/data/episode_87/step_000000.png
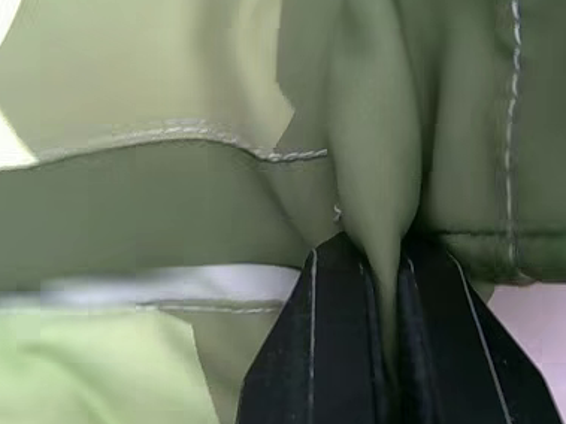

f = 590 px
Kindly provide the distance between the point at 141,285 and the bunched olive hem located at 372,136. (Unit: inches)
1.9 inches
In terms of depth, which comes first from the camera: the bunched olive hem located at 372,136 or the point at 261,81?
the bunched olive hem located at 372,136
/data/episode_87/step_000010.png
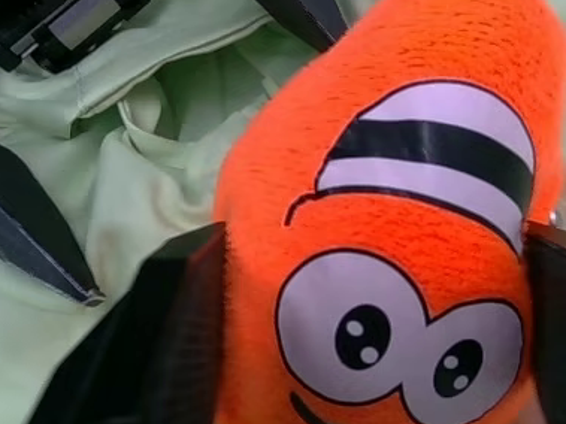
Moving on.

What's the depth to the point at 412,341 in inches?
3.3 inches
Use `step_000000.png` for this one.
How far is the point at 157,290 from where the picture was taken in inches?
3.9 inches
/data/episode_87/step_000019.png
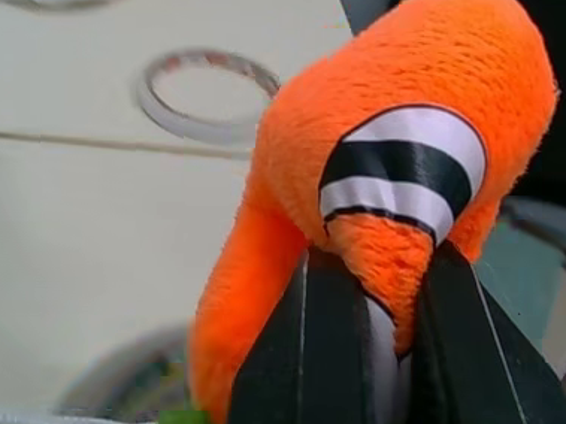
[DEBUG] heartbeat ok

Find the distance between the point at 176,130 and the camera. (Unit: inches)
13.8 inches
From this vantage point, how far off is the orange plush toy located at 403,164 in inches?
2.8 inches
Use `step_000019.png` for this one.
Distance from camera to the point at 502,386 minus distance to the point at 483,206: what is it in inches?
-1.2 inches
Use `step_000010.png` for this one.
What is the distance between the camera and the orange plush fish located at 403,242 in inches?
3.3 inches
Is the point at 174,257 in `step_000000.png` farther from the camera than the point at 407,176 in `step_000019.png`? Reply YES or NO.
YES
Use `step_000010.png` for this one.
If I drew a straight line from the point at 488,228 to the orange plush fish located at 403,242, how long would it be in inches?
0.5 inches
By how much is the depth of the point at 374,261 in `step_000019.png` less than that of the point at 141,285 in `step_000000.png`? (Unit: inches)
1.2 inches
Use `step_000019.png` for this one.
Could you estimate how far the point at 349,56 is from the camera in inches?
3.4 inches
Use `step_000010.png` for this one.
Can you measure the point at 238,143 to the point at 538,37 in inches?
2.0 inches
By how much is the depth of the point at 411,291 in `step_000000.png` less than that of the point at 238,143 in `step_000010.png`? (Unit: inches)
1.2 inches
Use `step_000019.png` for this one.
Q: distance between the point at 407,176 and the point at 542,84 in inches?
1.3 inches
